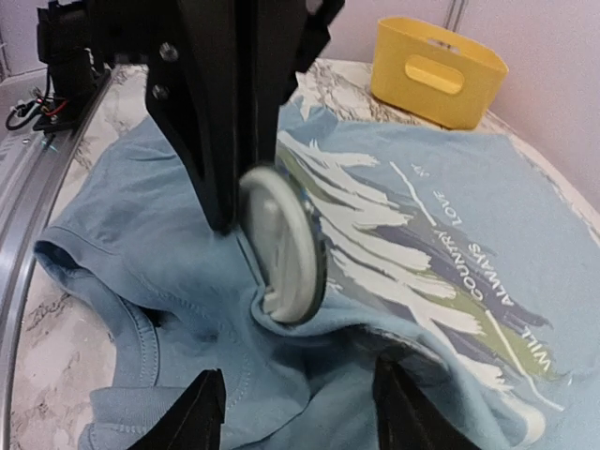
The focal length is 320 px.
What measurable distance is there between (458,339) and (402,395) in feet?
0.471

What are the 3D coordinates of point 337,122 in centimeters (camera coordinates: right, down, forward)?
(5.5, -12.2, 38.0)

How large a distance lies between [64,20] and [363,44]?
0.605 metres

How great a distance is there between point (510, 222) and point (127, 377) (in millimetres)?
358

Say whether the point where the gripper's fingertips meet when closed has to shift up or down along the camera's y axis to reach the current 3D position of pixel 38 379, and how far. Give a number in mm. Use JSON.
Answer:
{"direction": "down", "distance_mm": 39}

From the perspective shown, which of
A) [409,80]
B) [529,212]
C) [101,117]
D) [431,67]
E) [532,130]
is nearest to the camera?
[529,212]

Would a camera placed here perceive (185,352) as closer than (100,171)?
Yes

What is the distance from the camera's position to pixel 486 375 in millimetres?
168

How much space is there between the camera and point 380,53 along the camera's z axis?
1.346 feet

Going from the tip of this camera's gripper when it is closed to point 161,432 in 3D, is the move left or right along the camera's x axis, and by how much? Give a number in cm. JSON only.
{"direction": "left", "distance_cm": 3.1}

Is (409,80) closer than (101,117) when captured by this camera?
No

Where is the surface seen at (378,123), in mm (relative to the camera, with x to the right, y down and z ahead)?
(111, -128, 397)

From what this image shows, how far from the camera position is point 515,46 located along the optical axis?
490mm

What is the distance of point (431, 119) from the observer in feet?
1.419

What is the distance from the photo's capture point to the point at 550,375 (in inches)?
6.56

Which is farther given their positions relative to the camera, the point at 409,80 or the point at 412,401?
the point at 409,80

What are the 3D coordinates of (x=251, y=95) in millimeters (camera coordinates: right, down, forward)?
(-12, -38, 90)

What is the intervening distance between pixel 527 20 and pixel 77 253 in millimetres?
787

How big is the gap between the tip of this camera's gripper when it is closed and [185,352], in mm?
81

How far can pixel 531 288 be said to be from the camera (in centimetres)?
22.8

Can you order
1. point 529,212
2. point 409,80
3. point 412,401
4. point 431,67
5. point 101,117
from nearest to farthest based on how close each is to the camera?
point 412,401 → point 529,212 → point 101,117 → point 431,67 → point 409,80

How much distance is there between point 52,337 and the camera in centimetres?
15.1

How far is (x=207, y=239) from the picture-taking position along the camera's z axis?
0.335 ft

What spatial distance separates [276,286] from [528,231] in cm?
33.1

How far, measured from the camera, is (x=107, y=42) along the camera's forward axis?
0.096m

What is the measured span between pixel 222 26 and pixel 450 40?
68.2 centimetres

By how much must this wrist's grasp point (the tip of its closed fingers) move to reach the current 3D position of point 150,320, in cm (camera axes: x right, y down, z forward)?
(-7.7, 0.0, 6.3)
